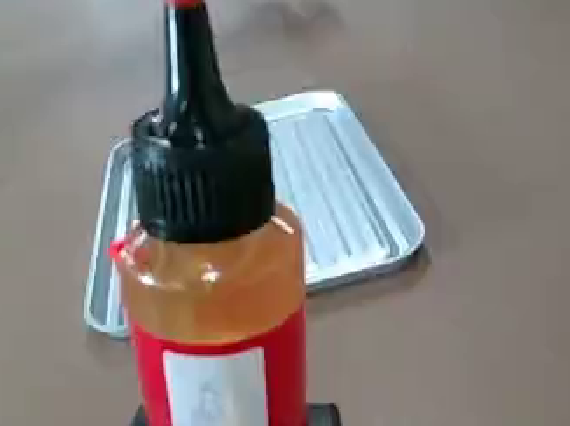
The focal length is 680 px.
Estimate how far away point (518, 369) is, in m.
0.301
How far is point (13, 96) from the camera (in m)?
0.787
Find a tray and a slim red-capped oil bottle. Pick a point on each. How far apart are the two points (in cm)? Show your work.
Tray: at (361, 222), depth ~ 41.4 cm
Slim red-capped oil bottle: at (210, 261), depth ~ 10.5 cm
Difference across the image ~ 6.0 cm
Depth difference = 41.4 - 10.5 = 30.9 cm
Distance = sqrt(difference across the image**2 + depth difference**2) = sqrt(6.0**2 + 30.9**2) = 31.5 cm
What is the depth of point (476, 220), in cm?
40.3
